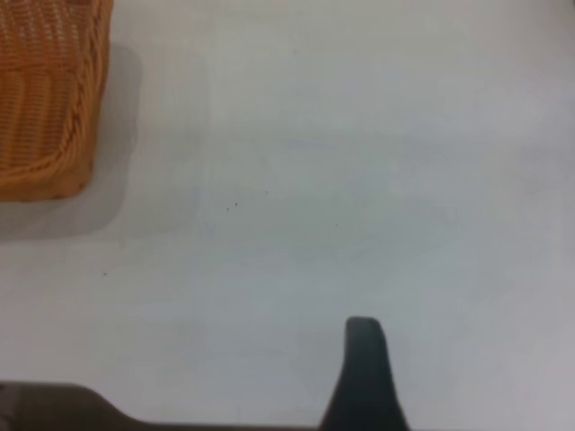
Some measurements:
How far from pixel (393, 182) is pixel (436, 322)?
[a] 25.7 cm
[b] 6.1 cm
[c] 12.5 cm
[c]
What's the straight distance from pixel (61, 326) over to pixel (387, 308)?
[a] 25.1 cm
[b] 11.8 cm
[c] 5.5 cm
[a]
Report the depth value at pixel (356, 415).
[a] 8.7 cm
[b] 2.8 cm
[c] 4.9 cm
[a]
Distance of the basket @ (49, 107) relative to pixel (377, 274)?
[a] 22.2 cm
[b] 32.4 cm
[b]
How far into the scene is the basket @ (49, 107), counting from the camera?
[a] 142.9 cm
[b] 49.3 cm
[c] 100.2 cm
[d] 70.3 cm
[b]
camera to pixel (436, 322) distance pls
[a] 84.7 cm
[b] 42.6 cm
[b]
